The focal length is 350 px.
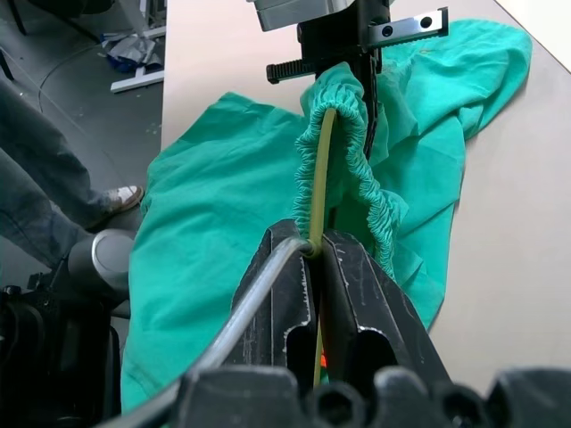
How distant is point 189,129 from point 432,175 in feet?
0.698

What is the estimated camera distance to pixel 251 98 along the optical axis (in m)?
0.354

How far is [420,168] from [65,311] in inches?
13.58

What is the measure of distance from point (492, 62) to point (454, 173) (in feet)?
0.407

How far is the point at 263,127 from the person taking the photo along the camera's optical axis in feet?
1.014

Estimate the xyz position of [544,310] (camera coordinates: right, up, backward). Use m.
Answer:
(0.154, -0.059, -0.204)

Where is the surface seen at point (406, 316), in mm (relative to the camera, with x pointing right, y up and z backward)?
(22, -19, -63)

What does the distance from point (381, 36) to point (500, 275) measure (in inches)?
6.38

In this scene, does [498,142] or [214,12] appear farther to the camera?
[214,12]

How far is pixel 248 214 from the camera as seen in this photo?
0.269m

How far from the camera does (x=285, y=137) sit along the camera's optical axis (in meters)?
0.298

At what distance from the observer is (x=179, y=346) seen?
0.219m

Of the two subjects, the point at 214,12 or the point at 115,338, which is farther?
the point at 214,12

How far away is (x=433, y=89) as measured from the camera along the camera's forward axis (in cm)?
30.0

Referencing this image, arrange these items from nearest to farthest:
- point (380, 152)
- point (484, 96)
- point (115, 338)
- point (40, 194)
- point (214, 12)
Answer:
point (380, 152), point (484, 96), point (115, 338), point (214, 12), point (40, 194)

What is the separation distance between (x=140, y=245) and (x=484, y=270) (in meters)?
0.246

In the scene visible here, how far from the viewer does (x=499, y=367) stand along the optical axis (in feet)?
0.631

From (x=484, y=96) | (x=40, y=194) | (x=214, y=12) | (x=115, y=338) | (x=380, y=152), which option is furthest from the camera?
(x=40, y=194)

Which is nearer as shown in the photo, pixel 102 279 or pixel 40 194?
pixel 102 279

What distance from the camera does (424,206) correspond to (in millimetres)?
248

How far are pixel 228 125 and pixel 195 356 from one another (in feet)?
0.647

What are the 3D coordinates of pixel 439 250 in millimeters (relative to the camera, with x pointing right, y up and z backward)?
(103, -26, -230)

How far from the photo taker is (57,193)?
1047 mm
